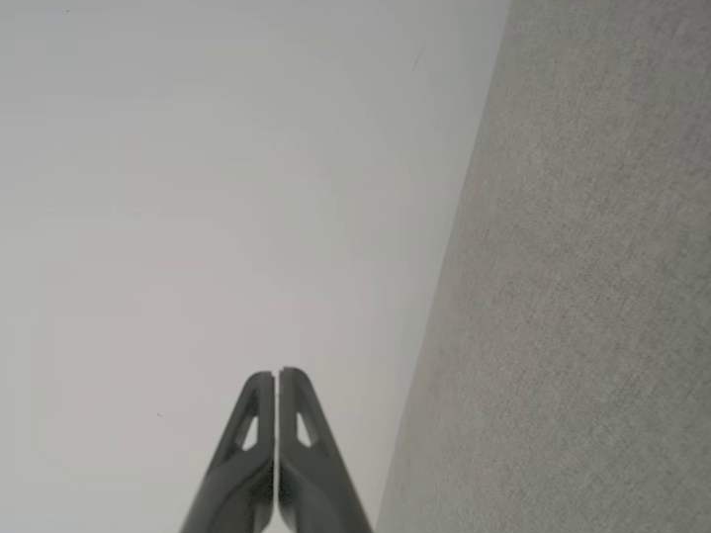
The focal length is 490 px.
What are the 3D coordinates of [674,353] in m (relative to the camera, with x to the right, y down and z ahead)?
(0.108, 0.030, 0.185)

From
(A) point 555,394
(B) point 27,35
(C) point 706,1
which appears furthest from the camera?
(B) point 27,35

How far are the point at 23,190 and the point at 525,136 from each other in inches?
18.15

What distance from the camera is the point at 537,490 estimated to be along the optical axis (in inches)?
10.21

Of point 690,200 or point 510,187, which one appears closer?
point 690,200

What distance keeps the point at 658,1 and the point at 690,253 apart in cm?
9.8

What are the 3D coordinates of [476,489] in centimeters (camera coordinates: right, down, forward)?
(7.8, 14.6, 32.9)

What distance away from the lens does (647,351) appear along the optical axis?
19.8 centimetres

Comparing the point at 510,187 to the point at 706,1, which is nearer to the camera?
the point at 706,1

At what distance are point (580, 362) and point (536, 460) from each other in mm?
64

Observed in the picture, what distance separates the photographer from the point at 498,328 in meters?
0.32

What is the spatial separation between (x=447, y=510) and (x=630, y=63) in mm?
313

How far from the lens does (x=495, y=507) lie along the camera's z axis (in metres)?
0.30

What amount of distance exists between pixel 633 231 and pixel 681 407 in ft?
0.22

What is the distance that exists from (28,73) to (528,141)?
438 mm

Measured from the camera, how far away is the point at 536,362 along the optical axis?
0.883 ft

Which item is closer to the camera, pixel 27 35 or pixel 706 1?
pixel 706 1

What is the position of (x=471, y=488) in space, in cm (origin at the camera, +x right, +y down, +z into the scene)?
(7.7, 15.0, 33.9)

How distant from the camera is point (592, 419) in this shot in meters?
0.22

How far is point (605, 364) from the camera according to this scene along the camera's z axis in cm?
21.9

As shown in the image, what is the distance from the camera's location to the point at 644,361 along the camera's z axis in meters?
0.20

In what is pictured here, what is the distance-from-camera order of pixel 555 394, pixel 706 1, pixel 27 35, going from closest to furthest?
1. pixel 706 1
2. pixel 555 394
3. pixel 27 35

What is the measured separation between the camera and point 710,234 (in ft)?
0.58
